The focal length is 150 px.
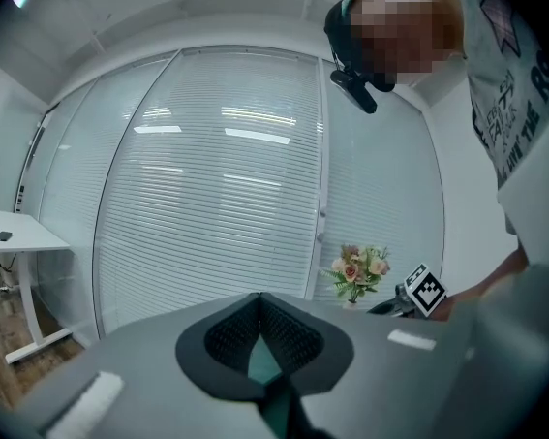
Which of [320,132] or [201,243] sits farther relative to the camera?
[320,132]

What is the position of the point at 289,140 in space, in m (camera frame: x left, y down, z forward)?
(-0.078, -0.379, 0.651)

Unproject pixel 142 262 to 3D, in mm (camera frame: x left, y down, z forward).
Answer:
(596, 195, 501)

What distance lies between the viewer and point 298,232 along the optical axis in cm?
60.7

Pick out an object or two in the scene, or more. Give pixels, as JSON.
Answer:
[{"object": "white desk", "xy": [12, 235]}]

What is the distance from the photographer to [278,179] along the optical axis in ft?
2.036

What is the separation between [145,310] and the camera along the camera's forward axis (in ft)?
1.564

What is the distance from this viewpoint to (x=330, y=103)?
71.9cm

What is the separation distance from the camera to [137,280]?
487 mm

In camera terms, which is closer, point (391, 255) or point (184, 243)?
point (184, 243)

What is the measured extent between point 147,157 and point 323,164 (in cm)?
86.2

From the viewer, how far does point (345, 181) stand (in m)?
0.661

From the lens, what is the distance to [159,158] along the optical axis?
55.4 centimetres

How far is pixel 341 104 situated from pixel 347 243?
2.699 ft

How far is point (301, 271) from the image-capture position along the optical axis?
23.23 inches

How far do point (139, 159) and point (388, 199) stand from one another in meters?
1.322

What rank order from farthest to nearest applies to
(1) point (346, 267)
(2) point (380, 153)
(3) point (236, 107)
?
(2) point (380, 153) → (3) point (236, 107) → (1) point (346, 267)

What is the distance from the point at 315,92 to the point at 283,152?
1.697ft
